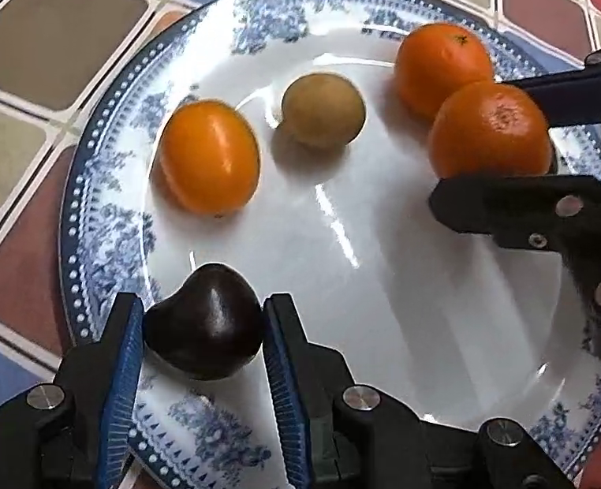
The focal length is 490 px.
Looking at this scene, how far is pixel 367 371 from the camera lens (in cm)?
14.4

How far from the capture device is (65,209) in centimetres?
13.1

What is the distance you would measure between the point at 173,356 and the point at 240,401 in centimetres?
2.8

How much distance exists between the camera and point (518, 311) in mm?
163

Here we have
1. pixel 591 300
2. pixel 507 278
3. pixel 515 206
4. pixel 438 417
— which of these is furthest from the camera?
pixel 507 278

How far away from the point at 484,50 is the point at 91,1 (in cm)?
16.8

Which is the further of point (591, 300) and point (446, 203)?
point (446, 203)

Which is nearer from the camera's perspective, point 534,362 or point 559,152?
point 534,362

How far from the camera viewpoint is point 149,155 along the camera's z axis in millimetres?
147

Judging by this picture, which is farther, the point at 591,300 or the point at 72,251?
the point at 72,251

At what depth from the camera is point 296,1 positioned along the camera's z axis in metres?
0.18

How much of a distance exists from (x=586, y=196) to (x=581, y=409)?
0.286ft

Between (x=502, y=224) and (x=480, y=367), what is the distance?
0.06m

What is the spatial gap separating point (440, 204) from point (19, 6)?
7.62 inches

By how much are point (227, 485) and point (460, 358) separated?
0.271 ft

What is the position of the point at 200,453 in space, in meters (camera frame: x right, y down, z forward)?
(-0.024, 0.056, 0.119)

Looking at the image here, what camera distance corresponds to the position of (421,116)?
179 millimetres

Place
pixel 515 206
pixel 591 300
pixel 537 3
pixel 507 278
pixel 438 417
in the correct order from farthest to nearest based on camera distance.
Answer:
pixel 537 3, pixel 507 278, pixel 438 417, pixel 515 206, pixel 591 300

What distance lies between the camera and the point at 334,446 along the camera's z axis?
0.07 metres

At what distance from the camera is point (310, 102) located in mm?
152

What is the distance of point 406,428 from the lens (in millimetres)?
73

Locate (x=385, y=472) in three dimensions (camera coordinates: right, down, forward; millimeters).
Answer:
(13, 33, 64)

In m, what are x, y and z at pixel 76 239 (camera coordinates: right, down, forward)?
(-0.064, -0.001, 0.129)
